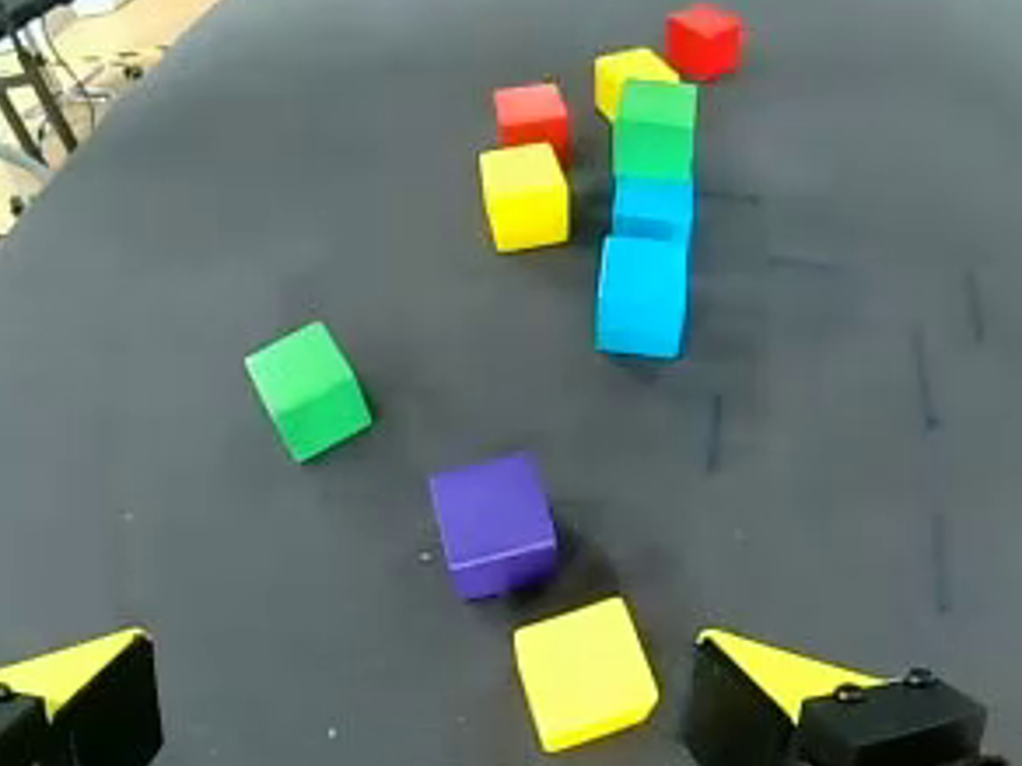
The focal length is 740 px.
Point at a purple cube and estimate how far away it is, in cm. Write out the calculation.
Location: (502, 540)
Opposite edges: (480, 466), (512, 588)
Span in the image = √((512 − 480)² + (588 − 466)²) = 126 px
True span ≈ 3.6 cm
Distance = focal length × true span / span in the image = 740 × 3.6 / 126 = 21.1 cm
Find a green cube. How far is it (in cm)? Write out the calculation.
Location: (313, 400)
Opposite edges: (283, 338), (335, 441)
Span in the image = √((335 − 283)² + (441 − 338)²) = 115 px
True span ≈ 3.9 cm
Distance = focal length × true span / span in the image = 740 × 3.9 / 115 = 25.1 cm
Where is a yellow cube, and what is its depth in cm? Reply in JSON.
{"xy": [586, 673], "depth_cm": 17.1}
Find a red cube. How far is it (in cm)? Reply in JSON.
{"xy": [701, 33], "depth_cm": 34.1}
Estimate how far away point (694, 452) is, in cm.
23.6
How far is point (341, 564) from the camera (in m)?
0.230
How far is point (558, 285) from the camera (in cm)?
28.8
